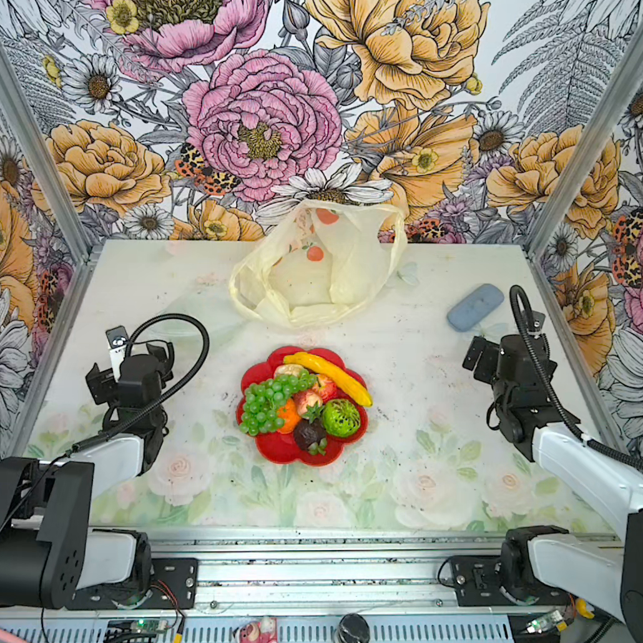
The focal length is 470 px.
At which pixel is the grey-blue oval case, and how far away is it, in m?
(471, 311), 1.068 m
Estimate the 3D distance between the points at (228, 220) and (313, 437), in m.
0.61
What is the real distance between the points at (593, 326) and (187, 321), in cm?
88.5
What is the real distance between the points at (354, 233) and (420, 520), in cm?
60.7
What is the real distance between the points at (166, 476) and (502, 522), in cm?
59.7
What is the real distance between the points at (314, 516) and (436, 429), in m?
0.29
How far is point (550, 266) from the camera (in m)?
1.22
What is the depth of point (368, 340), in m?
1.06
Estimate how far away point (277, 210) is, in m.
1.18
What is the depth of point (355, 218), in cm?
107.8
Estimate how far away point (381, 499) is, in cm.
84.7
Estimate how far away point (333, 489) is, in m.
0.85
